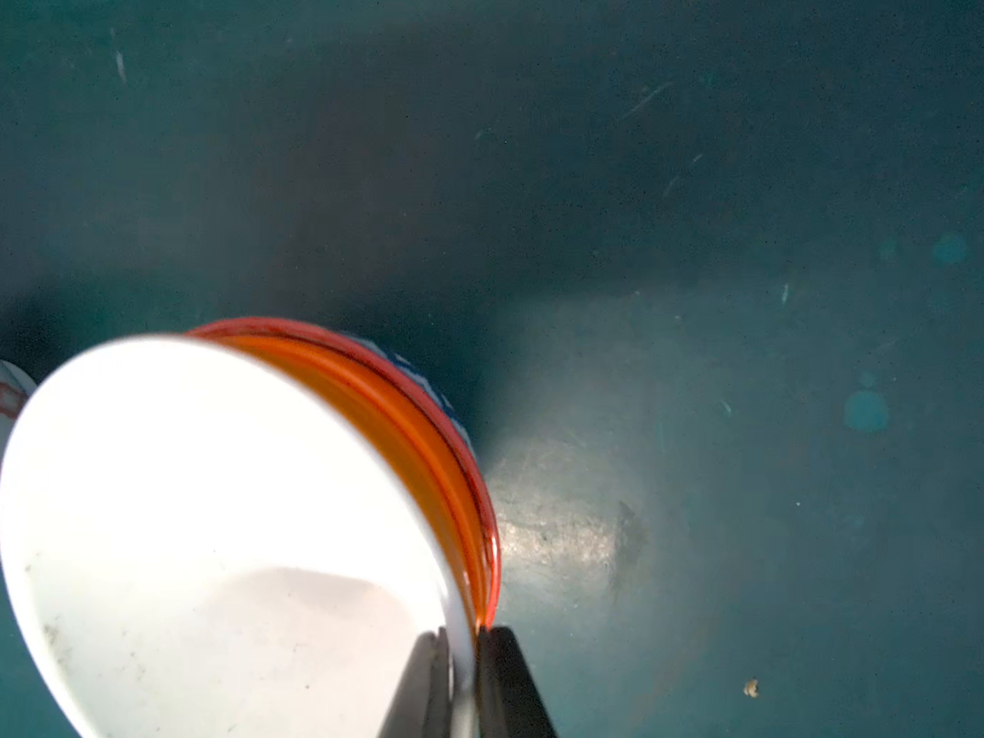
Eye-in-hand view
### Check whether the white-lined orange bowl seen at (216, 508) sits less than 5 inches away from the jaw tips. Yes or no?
yes

